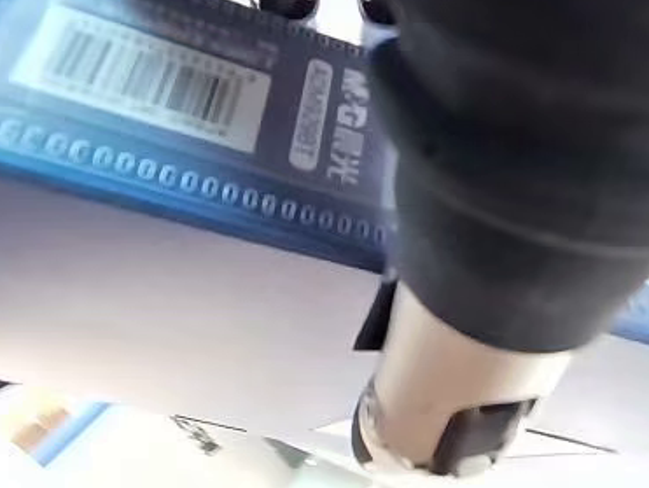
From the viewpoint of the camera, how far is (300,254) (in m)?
0.083

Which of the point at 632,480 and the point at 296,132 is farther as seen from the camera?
the point at 632,480

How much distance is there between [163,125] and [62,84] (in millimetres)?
16

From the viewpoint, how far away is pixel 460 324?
0.063 meters

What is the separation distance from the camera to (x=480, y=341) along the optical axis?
0.064 meters

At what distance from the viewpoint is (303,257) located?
0.273 ft

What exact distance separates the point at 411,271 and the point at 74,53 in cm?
6.6

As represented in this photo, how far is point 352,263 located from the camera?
83 millimetres

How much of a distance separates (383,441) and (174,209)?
49 mm

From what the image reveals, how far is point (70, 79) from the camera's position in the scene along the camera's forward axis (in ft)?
0.281

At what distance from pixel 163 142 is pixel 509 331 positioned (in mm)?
59

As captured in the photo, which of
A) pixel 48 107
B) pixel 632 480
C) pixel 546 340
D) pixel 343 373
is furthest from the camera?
pixel 632 480

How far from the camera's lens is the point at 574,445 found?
142 mm

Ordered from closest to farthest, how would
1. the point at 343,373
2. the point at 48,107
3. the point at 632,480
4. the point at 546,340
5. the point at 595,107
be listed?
the point at 595,107 < the point at 546,340 < the point at 48,107 < the point at 343,373 < the point at 632,480

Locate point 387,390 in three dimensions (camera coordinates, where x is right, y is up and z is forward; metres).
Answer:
(0.010, -0.022, 0.081)

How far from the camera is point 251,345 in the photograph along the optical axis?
0.357 ft

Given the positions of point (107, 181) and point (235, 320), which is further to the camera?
point (235, 320)

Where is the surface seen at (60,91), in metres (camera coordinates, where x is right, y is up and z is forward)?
(-0.040, 0.023, 0.085)

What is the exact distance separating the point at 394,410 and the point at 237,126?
52 mm

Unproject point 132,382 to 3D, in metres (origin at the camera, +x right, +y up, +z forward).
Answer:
(-0.045, -0.032, 0.129)

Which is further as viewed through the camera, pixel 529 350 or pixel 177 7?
pixel 177 7

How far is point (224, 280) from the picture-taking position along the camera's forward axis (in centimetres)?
9.2
